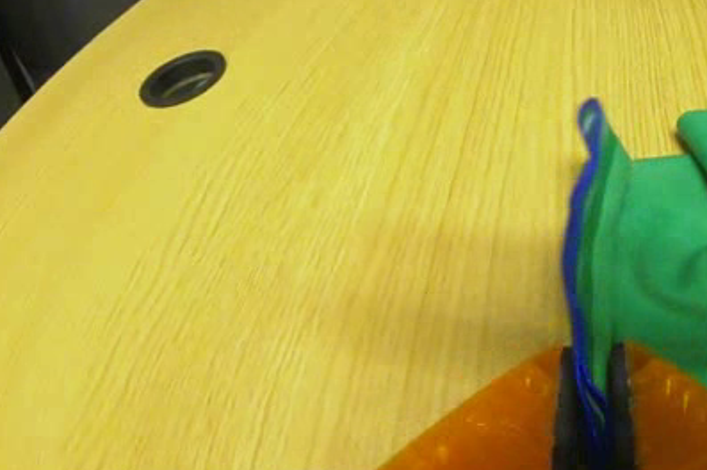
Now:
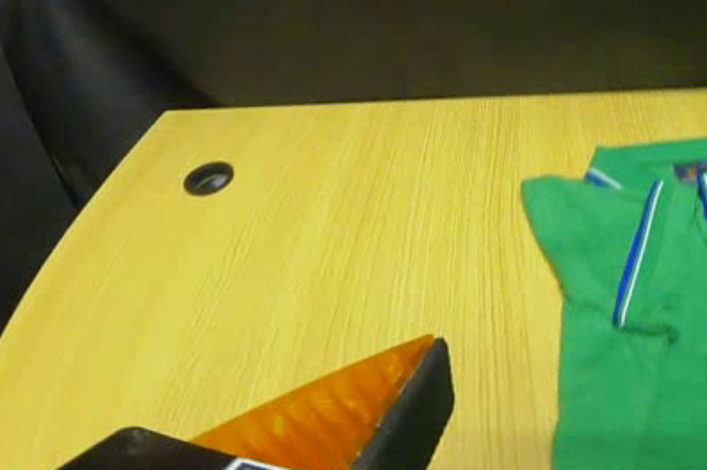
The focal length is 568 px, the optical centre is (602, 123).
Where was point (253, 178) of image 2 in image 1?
[257, 75]
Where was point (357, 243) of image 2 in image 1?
[451, 203]
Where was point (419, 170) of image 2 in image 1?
[568, 68]
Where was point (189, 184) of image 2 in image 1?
[154, 86]
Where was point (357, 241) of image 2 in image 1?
[451, 200]
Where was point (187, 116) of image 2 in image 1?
out of view
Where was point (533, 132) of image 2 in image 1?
out of view
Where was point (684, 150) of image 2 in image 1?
out of view
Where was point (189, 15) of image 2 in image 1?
out of view
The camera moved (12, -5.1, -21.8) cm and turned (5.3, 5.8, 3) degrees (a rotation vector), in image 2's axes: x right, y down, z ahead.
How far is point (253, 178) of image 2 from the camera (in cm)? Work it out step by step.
Same point in image 1: (257, 75)
Lens distortion: too large to triangulate
Depth by eye ~ 46.8 cm
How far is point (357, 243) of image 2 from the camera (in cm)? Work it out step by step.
Same point in image 1: (451, 203)
Lens distortion: too large to triangulate
Depth by eye ~ 41.4 cm
